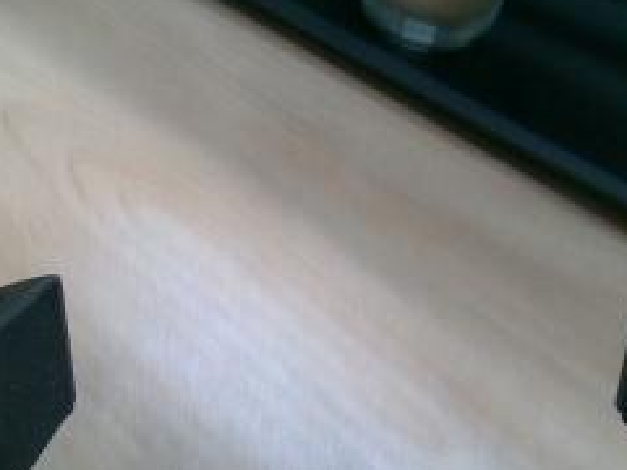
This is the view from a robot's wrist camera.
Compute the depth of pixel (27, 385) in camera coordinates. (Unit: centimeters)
7.7 cm.

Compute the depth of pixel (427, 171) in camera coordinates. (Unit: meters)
0.194 m.

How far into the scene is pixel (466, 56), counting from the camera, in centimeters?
24.1 cm.

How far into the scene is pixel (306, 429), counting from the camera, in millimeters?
121 mm.

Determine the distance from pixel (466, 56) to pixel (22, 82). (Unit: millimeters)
170 mm.

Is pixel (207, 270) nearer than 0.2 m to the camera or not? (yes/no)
Yes.

